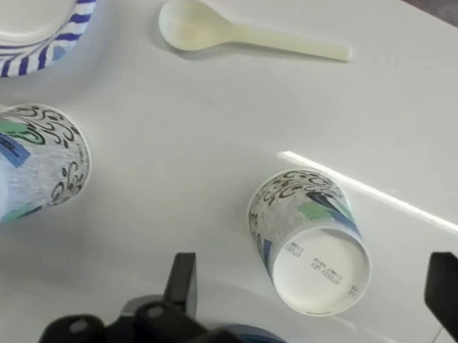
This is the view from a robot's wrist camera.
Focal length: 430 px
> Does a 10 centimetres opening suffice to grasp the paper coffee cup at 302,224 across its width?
yes
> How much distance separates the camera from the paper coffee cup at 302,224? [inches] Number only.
10.3
